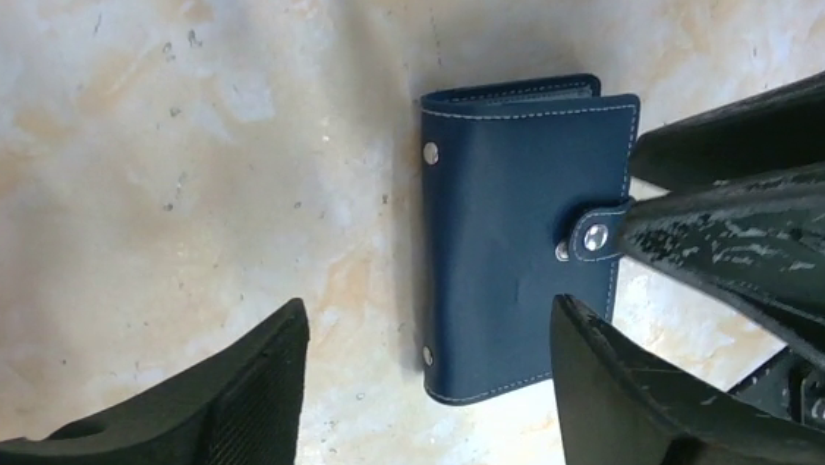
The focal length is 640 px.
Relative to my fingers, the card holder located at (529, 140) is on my right.
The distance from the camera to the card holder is 20 cm.
